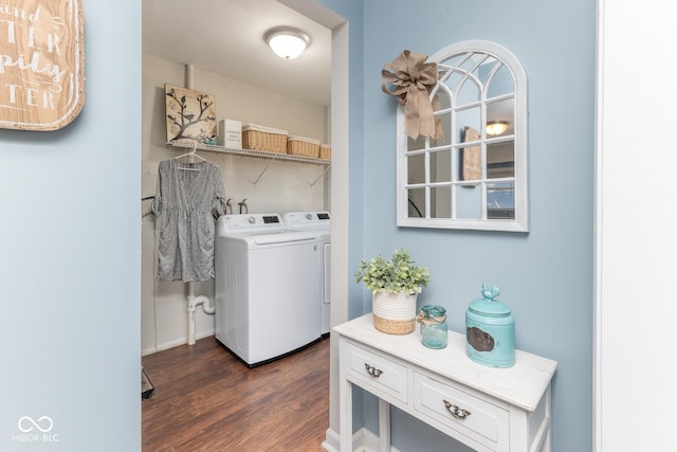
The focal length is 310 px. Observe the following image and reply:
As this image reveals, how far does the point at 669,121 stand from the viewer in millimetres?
593

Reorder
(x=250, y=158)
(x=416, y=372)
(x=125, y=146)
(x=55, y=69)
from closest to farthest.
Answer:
(x=55, y=69) < (x=125, y=146) < (x=416, y=372) < (x=250, y=158)

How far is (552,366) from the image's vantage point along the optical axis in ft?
3.26

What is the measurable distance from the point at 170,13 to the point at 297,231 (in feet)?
6.40

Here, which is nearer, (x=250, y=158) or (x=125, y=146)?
(x=125, y=146)

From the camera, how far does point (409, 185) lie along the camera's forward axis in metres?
1.42

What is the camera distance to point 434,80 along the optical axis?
1277 millimetres

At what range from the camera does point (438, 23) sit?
4.30 feet

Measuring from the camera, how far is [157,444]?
1664mm

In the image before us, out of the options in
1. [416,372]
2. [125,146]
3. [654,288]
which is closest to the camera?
[654,288]

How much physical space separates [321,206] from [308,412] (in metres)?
2.48

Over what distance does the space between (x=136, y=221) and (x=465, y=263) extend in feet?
3.87

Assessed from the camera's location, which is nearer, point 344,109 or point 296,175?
point 344,109

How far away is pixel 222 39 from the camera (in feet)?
7.68

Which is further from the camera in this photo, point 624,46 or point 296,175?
point 296,175

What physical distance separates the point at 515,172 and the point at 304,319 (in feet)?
7.08

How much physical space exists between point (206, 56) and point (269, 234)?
5.30 ft

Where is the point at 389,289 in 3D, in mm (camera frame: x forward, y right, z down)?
(1239, 208, 258)

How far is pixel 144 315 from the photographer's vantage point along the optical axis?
2.67 m

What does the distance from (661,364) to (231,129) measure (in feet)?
9.76

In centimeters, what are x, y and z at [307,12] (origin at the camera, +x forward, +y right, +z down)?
(144, -15, -101)

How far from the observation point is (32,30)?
2.27 feet

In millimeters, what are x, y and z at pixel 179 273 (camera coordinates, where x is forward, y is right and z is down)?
(2611, -1363, 407)
